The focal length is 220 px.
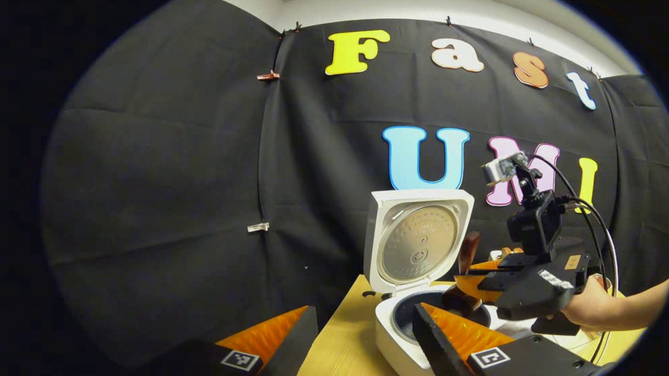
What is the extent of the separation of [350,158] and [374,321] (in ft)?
2.130

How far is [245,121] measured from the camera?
79.3 cm

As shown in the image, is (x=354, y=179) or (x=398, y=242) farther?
(x=354, y=179)

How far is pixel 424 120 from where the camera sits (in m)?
0.742

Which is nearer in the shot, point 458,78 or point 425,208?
point 425,208

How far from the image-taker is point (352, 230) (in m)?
0.826

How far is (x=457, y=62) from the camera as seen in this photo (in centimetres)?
68.0

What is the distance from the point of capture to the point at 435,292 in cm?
41.5

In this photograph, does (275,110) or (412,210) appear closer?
(412,210)

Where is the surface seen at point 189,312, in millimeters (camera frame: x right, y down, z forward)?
(-522, 458, 508)

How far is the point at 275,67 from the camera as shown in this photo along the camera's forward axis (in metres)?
0.878

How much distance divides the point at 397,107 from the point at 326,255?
2.424 feet

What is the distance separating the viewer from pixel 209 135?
25.76 inches

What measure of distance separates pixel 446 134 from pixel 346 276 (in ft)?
2.541

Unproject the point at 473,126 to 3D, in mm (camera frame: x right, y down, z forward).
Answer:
(523, -289, 689)

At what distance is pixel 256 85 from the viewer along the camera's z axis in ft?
2.673

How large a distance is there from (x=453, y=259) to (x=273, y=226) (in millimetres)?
713
